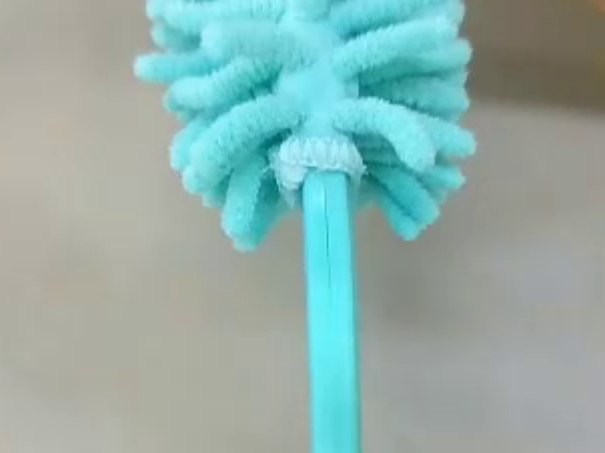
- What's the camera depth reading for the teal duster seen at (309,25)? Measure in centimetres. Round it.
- ~14 centimetres
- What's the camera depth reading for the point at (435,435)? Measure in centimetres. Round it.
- ~38 centimetres
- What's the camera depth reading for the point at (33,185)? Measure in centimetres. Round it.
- ~51 centimetres
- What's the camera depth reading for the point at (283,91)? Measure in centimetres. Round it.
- ~14 centimetres
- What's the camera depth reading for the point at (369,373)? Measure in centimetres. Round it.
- ~40 centimetres
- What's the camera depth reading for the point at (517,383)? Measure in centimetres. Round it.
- ~38 centimetres
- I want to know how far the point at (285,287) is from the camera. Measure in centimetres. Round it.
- ~43 centimetres
